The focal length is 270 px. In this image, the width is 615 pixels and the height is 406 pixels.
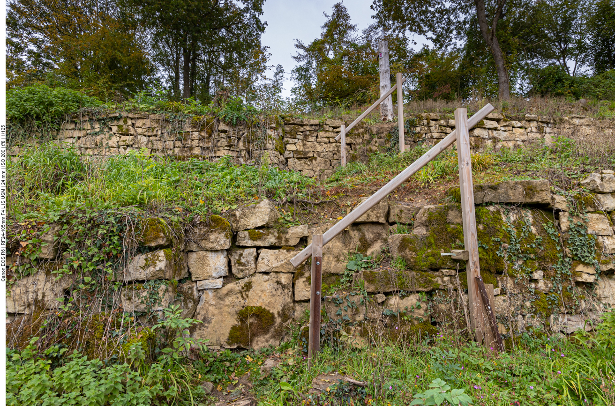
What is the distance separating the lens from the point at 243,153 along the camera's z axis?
6004 millimetres

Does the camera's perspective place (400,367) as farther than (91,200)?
No

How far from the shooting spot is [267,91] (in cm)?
689

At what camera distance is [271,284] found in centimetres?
337

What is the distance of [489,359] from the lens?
7.87ft

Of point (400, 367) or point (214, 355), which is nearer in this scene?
point (400, 367)

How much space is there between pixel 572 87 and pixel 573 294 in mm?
12787

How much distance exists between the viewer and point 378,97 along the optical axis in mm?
9617

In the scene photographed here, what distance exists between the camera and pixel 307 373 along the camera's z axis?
248cm

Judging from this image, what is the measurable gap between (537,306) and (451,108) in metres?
6.46

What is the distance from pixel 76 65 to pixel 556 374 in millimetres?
14485

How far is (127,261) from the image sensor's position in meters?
2.88

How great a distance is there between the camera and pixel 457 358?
2.47 metres

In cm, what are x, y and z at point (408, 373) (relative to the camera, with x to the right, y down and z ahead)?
(87, 147, 230)

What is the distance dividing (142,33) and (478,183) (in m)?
14.6

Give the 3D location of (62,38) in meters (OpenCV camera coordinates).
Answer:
(-8.84, -5.94, 9.66)

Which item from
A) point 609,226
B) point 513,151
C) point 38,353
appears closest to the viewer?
point 38,353

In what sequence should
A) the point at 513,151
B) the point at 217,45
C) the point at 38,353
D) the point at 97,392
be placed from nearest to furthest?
the point at 97,392 < the point at 38,353 < the point at 513,151 < the point at 217,45

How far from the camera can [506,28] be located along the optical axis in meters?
12.1

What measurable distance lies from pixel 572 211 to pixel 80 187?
6.15m

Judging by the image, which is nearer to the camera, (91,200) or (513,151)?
(91,200)

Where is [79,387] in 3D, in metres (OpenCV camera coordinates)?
(-1.83, 1.48, 2.15)

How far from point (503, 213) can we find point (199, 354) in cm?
383
